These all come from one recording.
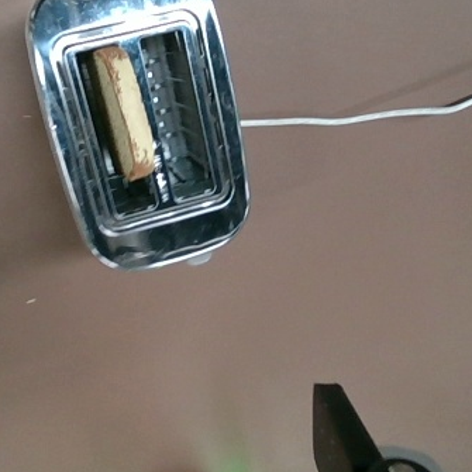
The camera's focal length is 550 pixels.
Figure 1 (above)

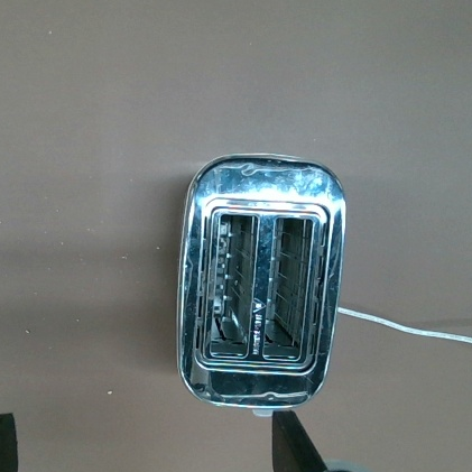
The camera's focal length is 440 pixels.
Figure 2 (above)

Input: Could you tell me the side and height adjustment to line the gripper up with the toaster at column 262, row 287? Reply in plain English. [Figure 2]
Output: Needs 100mm right and 5mm up to point at the toaster at column 262, row 287.
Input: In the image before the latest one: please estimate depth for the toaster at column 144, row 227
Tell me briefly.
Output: Close to 470mm.
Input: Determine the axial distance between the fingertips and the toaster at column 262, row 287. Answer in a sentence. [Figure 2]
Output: I'd say 256mm.
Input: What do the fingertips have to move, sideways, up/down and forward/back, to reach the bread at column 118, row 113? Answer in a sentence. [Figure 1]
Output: Head 42mm left, 94mm up and 281mm forward.
